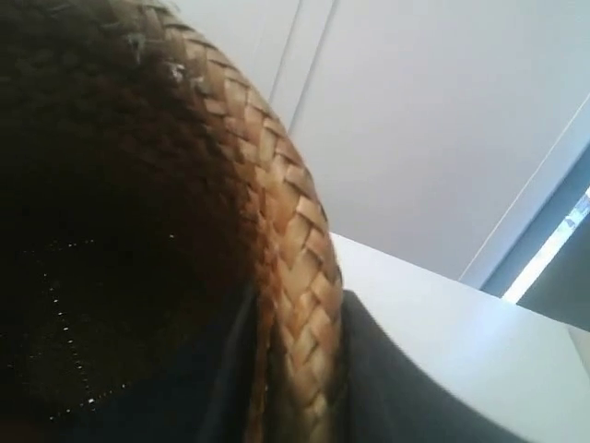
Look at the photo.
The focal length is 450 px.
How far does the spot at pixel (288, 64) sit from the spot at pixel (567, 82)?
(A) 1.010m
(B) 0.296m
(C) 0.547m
(C) 0.547m
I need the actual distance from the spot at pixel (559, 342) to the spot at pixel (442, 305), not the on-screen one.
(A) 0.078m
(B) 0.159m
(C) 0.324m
(B) 0.159m
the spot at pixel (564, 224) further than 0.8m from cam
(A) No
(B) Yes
(B) Yes
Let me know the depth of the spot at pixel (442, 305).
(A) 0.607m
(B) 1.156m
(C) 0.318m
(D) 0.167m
(A) 0.607m
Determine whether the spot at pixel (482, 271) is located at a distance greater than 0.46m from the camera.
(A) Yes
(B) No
(A) Yes
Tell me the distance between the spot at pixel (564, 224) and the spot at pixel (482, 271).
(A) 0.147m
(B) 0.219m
(B) 0.219m
